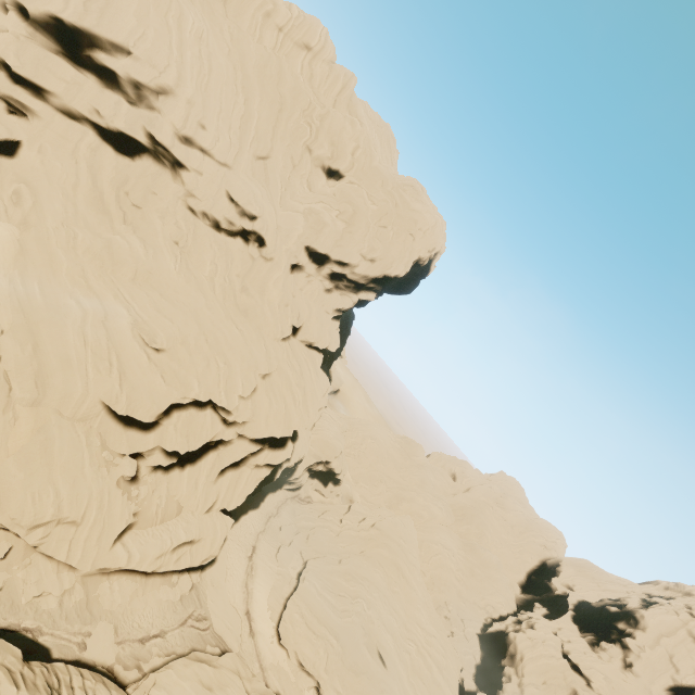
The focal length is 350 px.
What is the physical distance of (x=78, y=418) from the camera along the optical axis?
22.5 m

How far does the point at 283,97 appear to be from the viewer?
3453 centimetres

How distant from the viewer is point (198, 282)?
30125mm

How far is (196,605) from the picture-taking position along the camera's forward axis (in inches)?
1228

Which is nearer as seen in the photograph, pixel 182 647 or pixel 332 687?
pixel 182 647

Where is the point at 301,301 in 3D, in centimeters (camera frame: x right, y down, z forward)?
(-481, -481, 3625)

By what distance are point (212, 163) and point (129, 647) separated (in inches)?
1475

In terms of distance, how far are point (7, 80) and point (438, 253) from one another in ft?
132

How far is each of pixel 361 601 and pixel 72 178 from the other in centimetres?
4858

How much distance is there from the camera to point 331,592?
39.4 m

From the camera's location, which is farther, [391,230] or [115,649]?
[391,230]

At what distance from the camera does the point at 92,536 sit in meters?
22.5

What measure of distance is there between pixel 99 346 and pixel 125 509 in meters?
11.5

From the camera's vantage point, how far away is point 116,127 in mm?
26984

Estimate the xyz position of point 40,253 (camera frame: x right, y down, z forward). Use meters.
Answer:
(-20.77, -6.36, 23.53)

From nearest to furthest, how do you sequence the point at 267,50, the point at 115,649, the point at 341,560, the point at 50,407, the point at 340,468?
the point at 50,407, the point at 115,649, the point at 267,50, the point at 341,560, the point at 340,468

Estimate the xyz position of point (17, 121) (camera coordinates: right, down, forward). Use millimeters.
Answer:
(-24659, -16941, 26000)

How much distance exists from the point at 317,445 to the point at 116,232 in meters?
40.6

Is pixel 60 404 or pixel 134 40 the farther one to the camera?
pixel 134 40

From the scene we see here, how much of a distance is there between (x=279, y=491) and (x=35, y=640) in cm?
3567

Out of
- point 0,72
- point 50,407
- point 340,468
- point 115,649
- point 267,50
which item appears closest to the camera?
point 50,407

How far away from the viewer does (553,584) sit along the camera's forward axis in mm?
69812

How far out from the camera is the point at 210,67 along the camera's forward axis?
1121 inches
